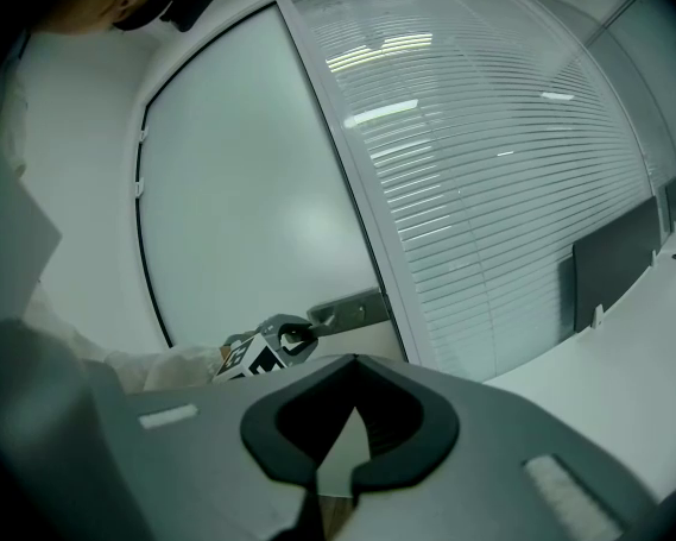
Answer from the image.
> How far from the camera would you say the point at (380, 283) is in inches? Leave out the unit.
13.8
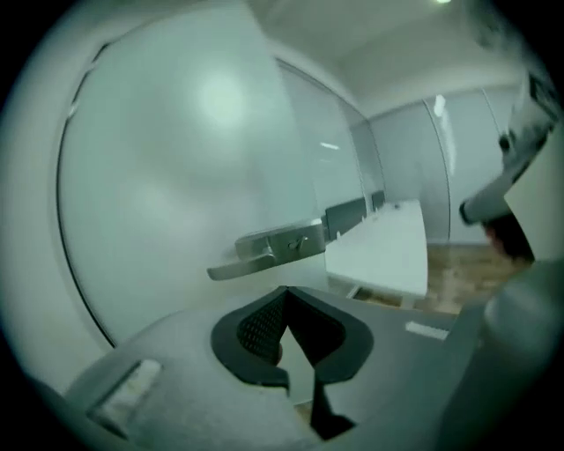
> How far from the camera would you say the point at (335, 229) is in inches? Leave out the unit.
35.1
